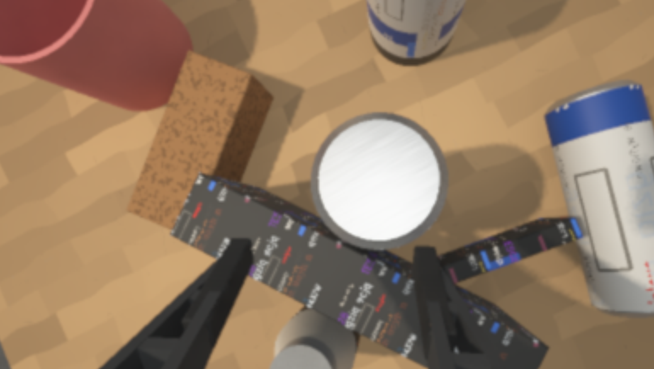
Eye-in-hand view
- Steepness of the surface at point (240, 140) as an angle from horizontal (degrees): 90
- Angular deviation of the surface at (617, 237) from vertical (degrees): 54
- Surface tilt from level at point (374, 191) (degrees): 0
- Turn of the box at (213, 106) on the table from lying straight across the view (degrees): 68
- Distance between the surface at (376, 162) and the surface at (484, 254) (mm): 111
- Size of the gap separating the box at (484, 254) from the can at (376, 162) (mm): 28
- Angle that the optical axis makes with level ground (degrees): 79
